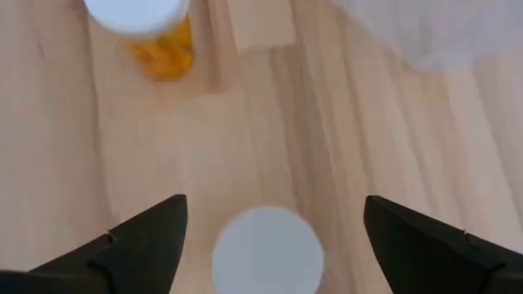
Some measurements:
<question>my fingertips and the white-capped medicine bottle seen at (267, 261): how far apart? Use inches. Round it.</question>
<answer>1in.</answer>
